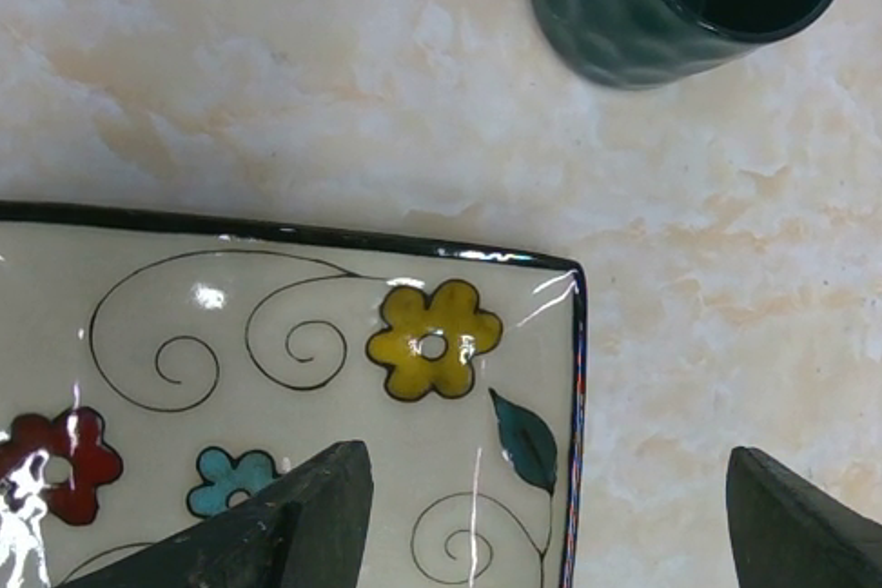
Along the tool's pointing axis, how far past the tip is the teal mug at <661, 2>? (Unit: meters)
0.153 meters

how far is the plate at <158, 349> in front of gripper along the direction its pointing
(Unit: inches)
3.5 inches

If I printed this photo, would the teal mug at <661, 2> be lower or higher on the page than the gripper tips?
higher

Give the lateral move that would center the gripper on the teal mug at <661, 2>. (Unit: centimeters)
3.5 centimeters to the right

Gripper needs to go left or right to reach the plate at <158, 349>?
left

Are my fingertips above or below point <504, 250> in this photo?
below

